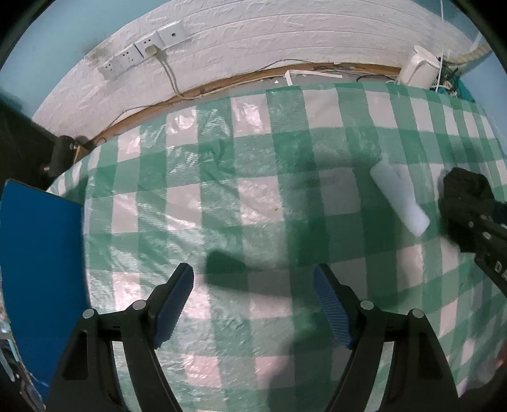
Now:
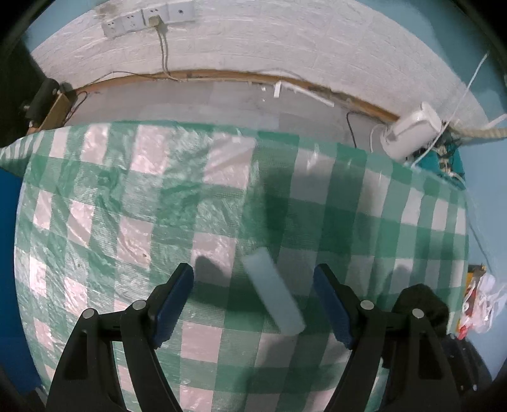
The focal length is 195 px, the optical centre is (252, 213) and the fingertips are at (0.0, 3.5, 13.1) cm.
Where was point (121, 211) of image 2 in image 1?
[238, 175]
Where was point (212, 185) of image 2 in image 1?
[316, 129]
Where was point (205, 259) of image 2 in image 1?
[334, 191]
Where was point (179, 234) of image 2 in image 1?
[305, 176]
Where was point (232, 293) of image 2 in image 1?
[364, 214]
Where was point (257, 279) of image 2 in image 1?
[385, 187]
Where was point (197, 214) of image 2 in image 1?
[314, 155]
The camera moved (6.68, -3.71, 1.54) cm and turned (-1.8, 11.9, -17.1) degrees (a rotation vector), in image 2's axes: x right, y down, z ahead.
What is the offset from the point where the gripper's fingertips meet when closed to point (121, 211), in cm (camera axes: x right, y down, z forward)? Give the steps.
In image 1: (238, 175)
Lens distortion: too large to triangulate
Depth by eye ≈ 12.1 cm
Right of the camera ≈ -9.7 cm
Down from the camera ≈ -0.1 cm
From the fingertips = (right, down, depth) − fingertips = (-9.7, -0.1, 12.1) − (0.0, 3.5, 13.1) = (-9.7, -3.6, -1.0) cm
Is that point where the fingertips would close? no
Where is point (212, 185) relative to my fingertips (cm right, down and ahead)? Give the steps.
In image 1: (316, 129)
Lens distortion: too large to triangulate
Depth by eye ≈ 12.7 cm
Right of the camera = (x − centre x) × depth / focal length = (212 − 252) × 12.7 / 195 = -2.6 cm
Down from the camera = (y − centre y) × depth / focal length = (185 − 213) × 12.7 / 195 = -1.8 cm
From the fingertips = (right, down, depth) − fingertips = (-2.6, -1.8, 12.7) − (0.0, 3.5, 13.1) = (-2.6, -5.3, -0.4) cm
Is that point where the fingertips would close? no
